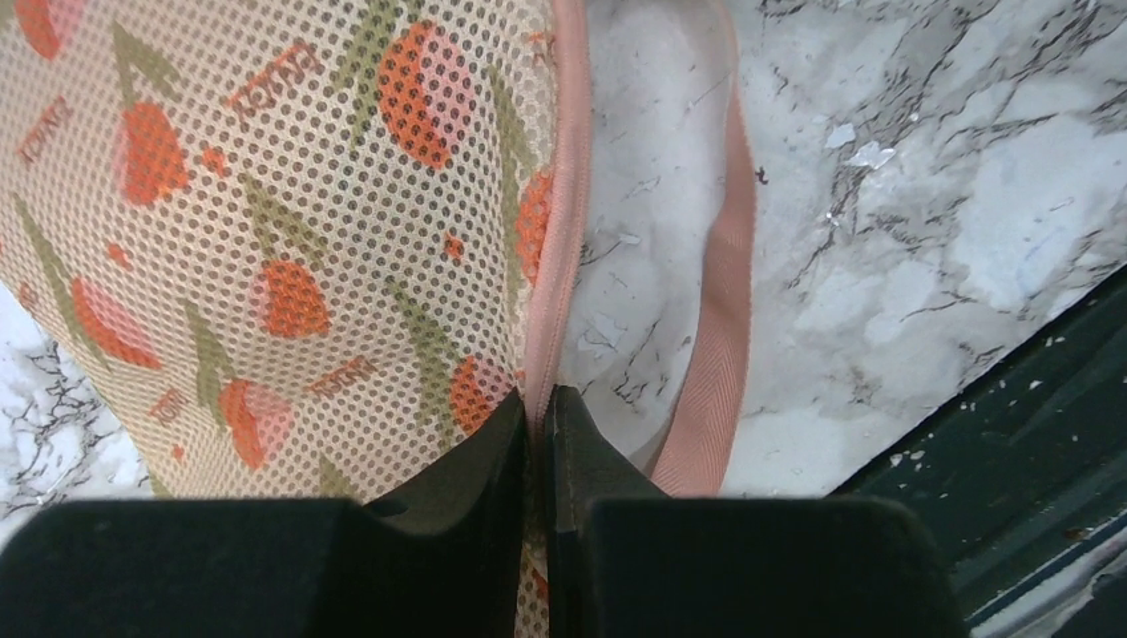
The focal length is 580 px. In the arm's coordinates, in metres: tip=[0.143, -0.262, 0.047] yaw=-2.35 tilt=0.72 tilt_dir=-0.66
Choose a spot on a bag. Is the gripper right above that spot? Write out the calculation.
Bag: pixel (295, 166)
Going straight down, the gripper lands at: (556, 366)
Gap right in the picture ≈ -0.053 m
Gap up in the picture ≈ 0.057 m
Picture right, in the arm's axes = (cos(yaw), sin(yaw)) = (cos(-2.35), sin(-2.35)) = (-0.703, -0.711)
Picture up, in the arm's axes = (-sin(yaw), cos(yaw)) = (0.711, -0.703)
Move = gap right * picture right + gap up * picture up = -0.053 * (-0.703, -0.711) + 0.057 * (0.711, -0.703) = (0.078, -0.002) m
New position = tip + move = (0.143, -0.262) + (0.078, -0.002) = (0.221, -0.264) m
Distance to move = sqrt(0.078^2 + (-0.002)^2) = 0.078 m
Lined up (within 0.02 m)? 0.078 >= 0.02, so no
